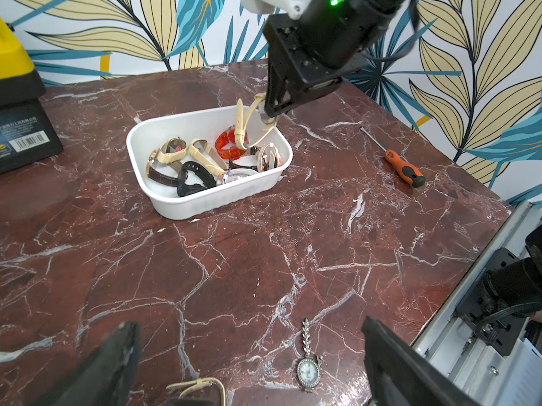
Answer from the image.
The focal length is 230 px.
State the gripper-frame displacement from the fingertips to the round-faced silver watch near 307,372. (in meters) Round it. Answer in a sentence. 0.06 meters to the right, 0.20 meters down and 0.09 meters forward to get there.
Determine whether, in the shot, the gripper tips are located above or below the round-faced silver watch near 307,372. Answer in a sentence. In the shot, the gripper tips are above the round-faced silver watch near 307,372.
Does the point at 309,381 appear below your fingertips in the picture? Yes.
